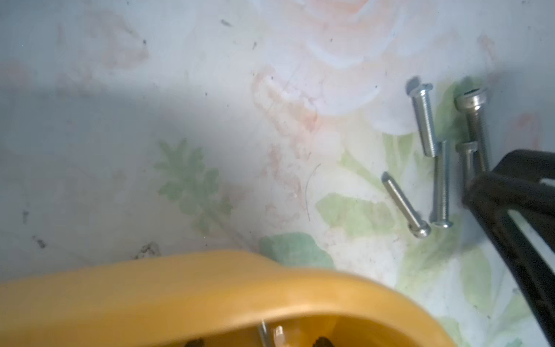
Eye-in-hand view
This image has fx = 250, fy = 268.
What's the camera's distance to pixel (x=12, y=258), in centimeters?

6.7

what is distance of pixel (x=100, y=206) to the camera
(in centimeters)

7.7

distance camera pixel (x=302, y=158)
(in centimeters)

10.7

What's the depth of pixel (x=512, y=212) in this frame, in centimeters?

11.7

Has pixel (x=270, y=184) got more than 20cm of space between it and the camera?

no

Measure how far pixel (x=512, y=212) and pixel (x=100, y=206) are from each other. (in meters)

0.168

